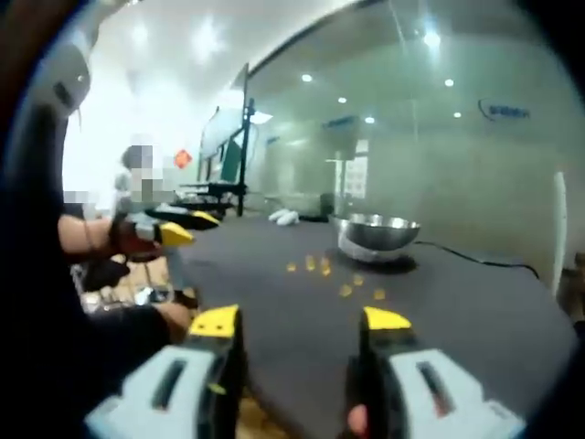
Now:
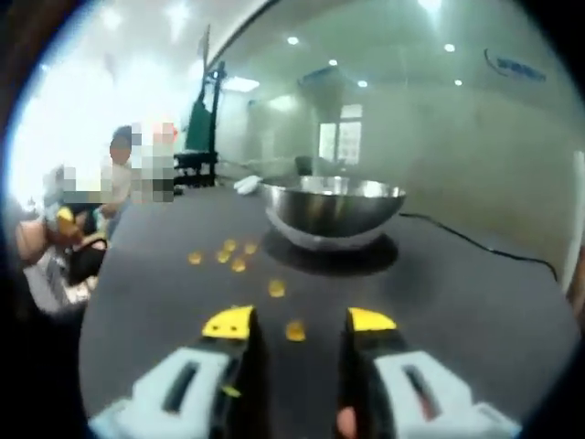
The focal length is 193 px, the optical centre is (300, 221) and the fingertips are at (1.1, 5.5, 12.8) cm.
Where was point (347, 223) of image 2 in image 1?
[385, 243]
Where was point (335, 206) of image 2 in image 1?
[375, 233]
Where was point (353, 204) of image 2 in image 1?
[387, 232]
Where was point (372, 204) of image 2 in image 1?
[398, 232]
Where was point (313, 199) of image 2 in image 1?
[364, 229]
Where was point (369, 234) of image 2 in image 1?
[396, 251]
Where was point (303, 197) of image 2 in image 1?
[358, 226]
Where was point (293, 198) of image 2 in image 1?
[355, 227]
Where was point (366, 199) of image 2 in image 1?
[394, 229]
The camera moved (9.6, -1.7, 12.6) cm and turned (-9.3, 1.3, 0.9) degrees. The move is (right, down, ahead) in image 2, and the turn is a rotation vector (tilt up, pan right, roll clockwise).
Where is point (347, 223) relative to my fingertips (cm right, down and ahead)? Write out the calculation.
In image 1: (385, 243)
Lens distortion: too large to triangulate
Depth: about 17.9 cm
Right of the camera = (x - centre x) * depth / focal length = (347 - 300) * 17.9 / 193 = 4.4 cm
Down from the camera = (y - centre y) * depth / focal length = (223 - 221) * 17.9 / 193 = 0.2 cm
From the fingertips = (right, down, depth) - fingertips = (4.4, 0.2, 17.9) - (1.1, 5.5, 12.8) = (3.3, -5.3, 5.1) cm
Would closing now pinch that exact spot? no
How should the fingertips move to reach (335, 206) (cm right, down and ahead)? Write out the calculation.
In image 1: (375, 233)
Lens distortion: too large to triangulate
Depth: about 17.1 cm
Right of the camera = (x - centre x) * depth / focal length = (335 - 300) * 17.1 / 193 = 3.1 cm
Down from the camera = (y - centre y) * depth / focal length = (206 - 221) * 17.1 / 193 = -1.3 cm
From the fingertips = (right, down, depth) - fingertips = (3.1, -1.3, 17.1) - (1.1, 5.5, 12.8) = (2.0, -6.8, 4.3) cm
Would closing now pinch that exact spot? no
